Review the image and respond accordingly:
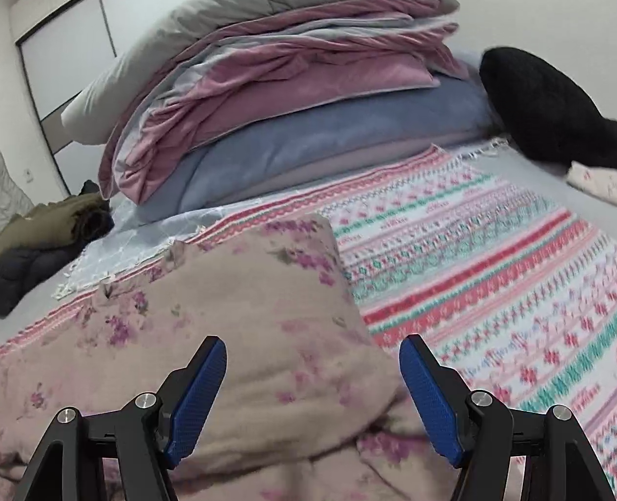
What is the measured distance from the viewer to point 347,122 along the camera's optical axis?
492mm

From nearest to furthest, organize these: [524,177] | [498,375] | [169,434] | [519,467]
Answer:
[169,434] → [519,467] → [498,375] → [524,177]

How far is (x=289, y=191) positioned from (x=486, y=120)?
43.1cm

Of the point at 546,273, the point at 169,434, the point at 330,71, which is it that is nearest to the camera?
the point at 169,434

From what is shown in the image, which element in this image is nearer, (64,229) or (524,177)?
(524,177)

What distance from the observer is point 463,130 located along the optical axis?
503 millimetres

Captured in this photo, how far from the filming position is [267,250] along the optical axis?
244 millimetres

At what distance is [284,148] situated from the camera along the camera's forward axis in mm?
506

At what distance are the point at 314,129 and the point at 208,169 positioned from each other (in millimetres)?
206

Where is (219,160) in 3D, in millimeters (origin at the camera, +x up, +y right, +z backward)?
(165, -162, -515)

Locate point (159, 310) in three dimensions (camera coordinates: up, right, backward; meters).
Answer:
(-0.048, -0.122, -0.221)

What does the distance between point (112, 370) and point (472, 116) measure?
2.215ft

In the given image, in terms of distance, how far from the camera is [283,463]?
0.463 ft

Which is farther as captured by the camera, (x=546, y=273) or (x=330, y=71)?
(x=330, y=71)

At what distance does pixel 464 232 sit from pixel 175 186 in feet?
1.58

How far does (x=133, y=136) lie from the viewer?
0.47 m

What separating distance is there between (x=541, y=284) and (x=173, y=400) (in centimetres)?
29.4

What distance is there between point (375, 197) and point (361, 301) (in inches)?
8.39

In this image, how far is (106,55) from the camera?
4.011 feet

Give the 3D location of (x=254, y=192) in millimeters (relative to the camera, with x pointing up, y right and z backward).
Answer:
(104, -96, -527)

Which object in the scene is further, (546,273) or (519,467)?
(546,273)

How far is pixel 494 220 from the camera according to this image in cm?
31.3

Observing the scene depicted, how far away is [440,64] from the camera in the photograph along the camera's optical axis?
469 mm
